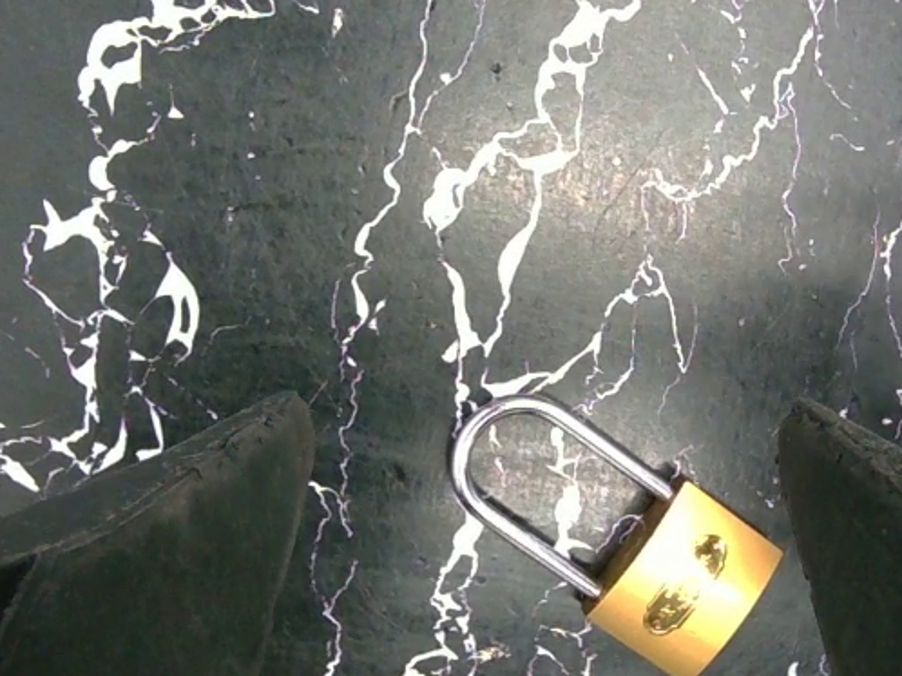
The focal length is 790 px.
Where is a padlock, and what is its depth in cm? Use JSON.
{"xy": [672, 595], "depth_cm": 25.8}
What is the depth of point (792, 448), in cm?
14.2
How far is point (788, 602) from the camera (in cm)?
28.3
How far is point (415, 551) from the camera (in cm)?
25.9
